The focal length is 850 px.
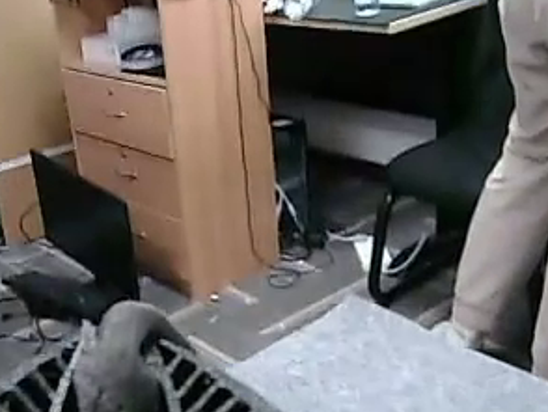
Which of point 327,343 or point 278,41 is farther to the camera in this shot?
point 278,41

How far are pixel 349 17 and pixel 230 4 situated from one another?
307 millimetres

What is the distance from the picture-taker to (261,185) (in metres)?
2.27

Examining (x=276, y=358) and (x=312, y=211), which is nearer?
(x=276, y=358)

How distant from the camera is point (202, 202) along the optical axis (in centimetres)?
216.7

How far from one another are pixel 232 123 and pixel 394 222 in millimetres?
639

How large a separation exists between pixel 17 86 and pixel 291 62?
0.91 m

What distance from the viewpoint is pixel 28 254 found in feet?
8.68

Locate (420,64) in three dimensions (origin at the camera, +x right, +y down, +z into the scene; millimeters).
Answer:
(420, -412, 2544)

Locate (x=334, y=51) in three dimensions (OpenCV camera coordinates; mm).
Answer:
(189, -490, 2731)

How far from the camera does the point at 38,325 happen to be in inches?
88.87

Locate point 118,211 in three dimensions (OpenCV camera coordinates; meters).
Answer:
(-0.372, 0.014, 2.005)

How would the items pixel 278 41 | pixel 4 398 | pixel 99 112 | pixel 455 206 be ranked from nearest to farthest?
pixel 4 398 → pixel 455 206 → pixel 99 112 → pixel 278 41

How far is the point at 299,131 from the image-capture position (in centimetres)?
242.7

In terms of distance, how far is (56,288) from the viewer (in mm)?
2298

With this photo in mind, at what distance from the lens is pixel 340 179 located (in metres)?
2.89

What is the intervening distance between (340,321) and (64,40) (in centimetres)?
172.7

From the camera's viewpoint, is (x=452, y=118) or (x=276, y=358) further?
(x=452, y=118)

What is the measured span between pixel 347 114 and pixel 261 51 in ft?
2.27

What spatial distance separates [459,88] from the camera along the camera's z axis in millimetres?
2477

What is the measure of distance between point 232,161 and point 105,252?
0.41 metres

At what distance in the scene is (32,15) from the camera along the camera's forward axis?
258.7cm

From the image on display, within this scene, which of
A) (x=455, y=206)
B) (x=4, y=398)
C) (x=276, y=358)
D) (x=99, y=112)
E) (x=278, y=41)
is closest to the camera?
(x=4, y=398)
